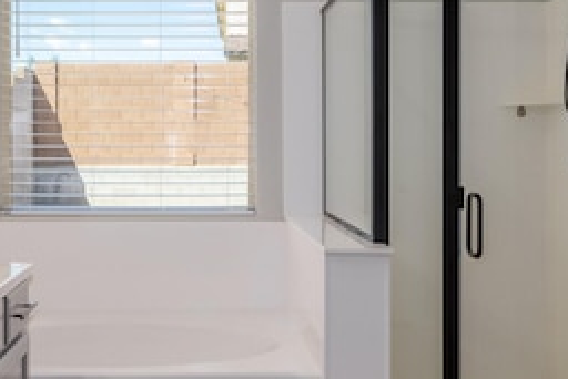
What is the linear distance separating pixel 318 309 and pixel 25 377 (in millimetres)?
982

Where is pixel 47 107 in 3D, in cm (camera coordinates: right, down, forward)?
(-108, -38, 311)

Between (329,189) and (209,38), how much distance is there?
0.87m

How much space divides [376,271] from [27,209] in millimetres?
1665

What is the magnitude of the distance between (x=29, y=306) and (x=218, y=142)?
4.40 ft

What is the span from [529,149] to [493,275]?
1.51 feet

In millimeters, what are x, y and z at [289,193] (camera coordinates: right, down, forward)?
(12, 13, 3190)

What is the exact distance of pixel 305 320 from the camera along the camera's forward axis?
9.31 feet

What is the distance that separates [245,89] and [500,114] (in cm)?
115

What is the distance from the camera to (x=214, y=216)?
320 cm

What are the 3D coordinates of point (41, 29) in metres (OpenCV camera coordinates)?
(-1.11, -0.73, 3.08)

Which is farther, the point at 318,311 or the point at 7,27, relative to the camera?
the point at 7,27

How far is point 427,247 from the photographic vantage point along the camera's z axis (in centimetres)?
247

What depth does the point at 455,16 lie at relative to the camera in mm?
2394

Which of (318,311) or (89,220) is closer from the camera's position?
(318,311)

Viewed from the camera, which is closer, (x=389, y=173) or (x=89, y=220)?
(x=389, y=173)

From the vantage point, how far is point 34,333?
116 inches

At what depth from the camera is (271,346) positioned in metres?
2.80

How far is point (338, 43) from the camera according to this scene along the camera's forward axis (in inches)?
114

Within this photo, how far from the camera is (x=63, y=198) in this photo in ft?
10.4

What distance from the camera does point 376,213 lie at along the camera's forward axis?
2.41m
